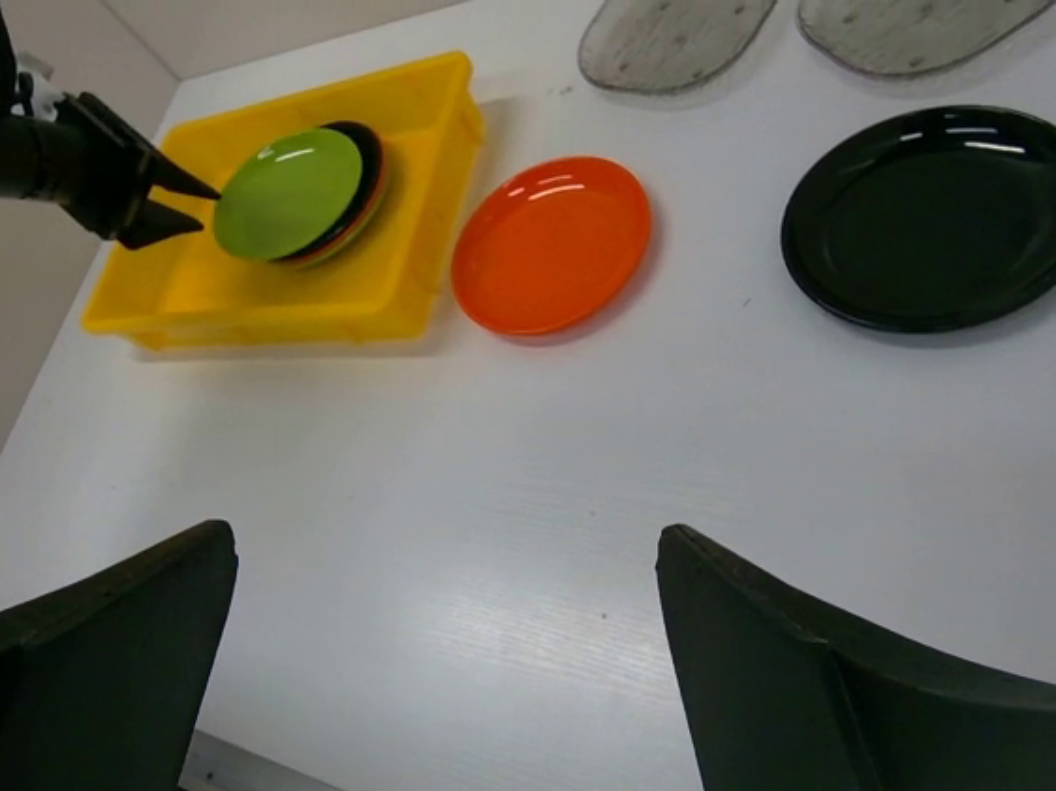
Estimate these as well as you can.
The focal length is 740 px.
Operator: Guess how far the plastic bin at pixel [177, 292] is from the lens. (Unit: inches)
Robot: 29.2 in
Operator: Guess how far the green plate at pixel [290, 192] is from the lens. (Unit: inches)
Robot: 26.5 in
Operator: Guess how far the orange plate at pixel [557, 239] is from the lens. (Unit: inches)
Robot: 21.1 in
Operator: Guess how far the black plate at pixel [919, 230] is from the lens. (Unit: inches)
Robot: 16.4 in
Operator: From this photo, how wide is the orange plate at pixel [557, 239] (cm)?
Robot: 15.1 cm
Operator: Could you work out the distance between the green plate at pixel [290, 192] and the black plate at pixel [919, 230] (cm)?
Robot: 50.6 cm
